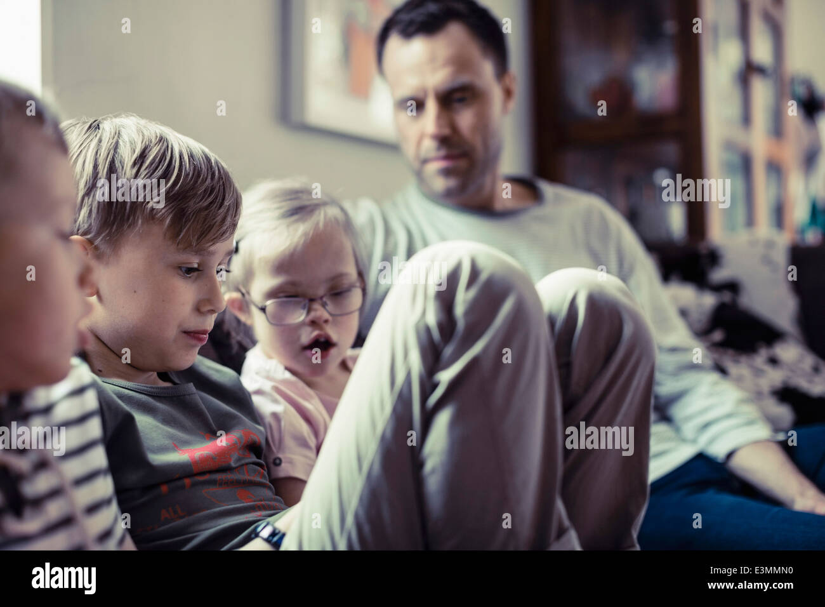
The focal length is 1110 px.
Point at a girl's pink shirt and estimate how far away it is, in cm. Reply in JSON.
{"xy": [289, 413], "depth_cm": 128.5}
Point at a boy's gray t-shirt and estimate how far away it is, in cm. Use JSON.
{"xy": [186, 458], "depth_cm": 114.1}
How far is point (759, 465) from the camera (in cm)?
152.0
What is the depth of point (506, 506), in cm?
106.3
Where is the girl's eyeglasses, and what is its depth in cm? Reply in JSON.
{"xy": [302, 305], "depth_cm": 129.0}
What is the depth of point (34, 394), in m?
0.98
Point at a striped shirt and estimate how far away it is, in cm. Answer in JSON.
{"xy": [593, 247], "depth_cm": 170.2}
